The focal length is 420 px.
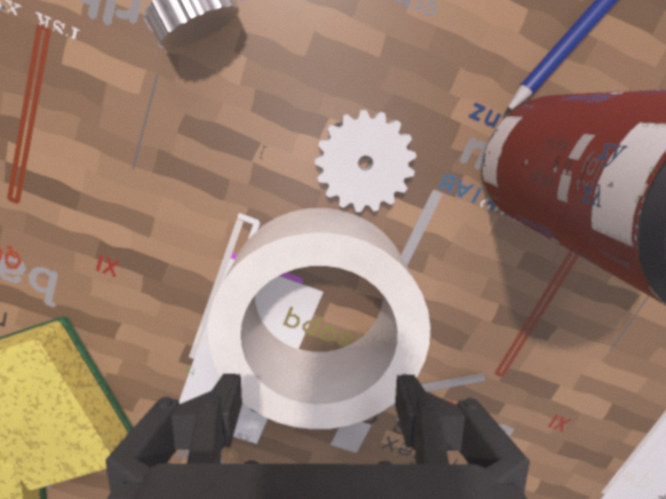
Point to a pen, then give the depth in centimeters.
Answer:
[575, 34], 20.0 centimeters

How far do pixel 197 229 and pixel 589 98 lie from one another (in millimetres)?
194

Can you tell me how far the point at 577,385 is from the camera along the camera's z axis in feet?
0.898

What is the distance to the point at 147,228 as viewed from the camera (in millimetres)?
231

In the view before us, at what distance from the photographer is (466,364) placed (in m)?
0.266

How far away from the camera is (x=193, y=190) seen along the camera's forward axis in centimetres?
22.5

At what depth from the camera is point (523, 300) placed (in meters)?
0.253

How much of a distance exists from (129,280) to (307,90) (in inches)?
5.79

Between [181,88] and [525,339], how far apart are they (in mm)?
244

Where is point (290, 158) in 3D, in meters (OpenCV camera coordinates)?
(-0.023, -0.048, 0.222)

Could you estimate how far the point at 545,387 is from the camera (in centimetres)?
27.4

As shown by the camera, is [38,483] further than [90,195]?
Yes

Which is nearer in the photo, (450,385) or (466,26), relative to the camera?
(466,26)

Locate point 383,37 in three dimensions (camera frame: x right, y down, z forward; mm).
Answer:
(25, -104, 204)

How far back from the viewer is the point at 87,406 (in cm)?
23.9

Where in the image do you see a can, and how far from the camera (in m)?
(602, 182), 0.130 m

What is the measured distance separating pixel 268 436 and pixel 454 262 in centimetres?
16.7

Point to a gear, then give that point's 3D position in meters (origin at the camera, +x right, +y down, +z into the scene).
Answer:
[357,145], at (0.012, -0.052, 0.211)

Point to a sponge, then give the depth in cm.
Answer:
[42,402], 23.0 cm

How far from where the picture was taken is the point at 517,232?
0.239 m
